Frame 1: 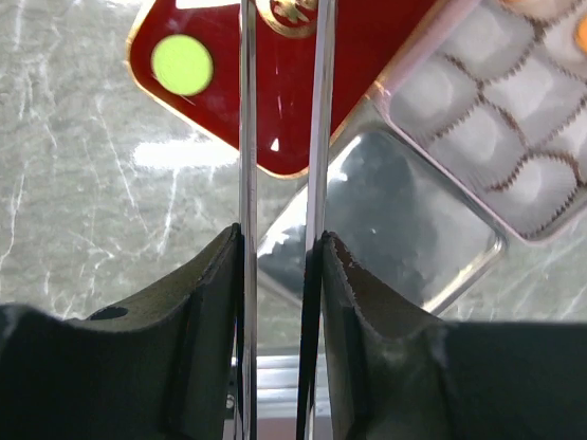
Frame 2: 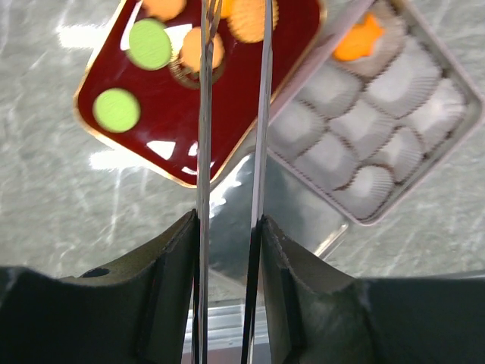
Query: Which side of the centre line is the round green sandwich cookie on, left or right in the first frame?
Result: left
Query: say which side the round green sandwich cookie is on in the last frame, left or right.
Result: left
